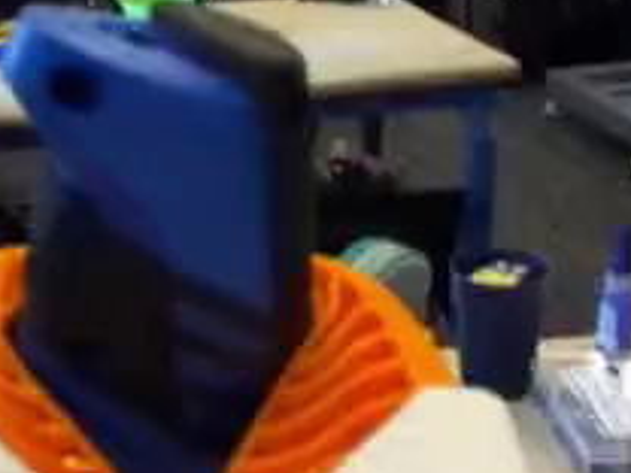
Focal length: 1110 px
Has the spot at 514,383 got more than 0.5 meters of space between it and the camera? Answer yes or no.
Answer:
yes
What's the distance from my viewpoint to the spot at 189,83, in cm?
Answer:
The camera is 12 centimeters from the spot at 189,83.
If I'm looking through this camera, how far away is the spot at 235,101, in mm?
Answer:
The spot at 235,101 sits about 115 millimeters away.
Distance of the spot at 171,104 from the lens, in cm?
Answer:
The depth is 12 centimeters.
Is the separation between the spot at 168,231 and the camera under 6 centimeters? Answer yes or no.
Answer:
no
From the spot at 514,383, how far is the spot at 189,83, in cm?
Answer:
79 centimeters or so.
